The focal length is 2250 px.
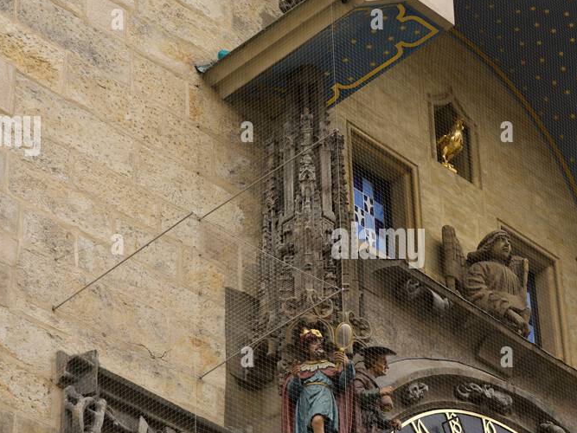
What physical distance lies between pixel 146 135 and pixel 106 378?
1652mm

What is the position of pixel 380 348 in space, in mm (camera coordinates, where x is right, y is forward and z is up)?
(456, 11179, -656)

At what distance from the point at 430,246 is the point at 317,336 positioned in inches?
84.1

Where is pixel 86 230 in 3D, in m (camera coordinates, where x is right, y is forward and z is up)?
(-0.96, 10.83, -0.07)

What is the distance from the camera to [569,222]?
45.8 feet

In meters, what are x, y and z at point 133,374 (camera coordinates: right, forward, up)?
(-0.73, 10.60, -0.74)

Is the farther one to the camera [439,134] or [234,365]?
[439,134]

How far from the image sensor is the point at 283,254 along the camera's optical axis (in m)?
11.5

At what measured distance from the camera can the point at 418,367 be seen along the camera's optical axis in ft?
39.0

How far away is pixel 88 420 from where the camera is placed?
10169 millimetres

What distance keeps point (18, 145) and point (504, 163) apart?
4.01 metres

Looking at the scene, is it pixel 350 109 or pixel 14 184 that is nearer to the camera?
pixel 14 184

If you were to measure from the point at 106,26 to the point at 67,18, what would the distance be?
0.28m

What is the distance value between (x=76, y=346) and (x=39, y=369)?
0.94ft

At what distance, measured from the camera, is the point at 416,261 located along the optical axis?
12.7 m

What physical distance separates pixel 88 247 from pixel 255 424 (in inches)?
46.9

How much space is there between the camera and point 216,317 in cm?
1126

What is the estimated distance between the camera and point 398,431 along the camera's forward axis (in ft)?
37.8

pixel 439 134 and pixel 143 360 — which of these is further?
pixel 439 134

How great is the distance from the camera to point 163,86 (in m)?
11.8

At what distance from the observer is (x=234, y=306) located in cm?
1138
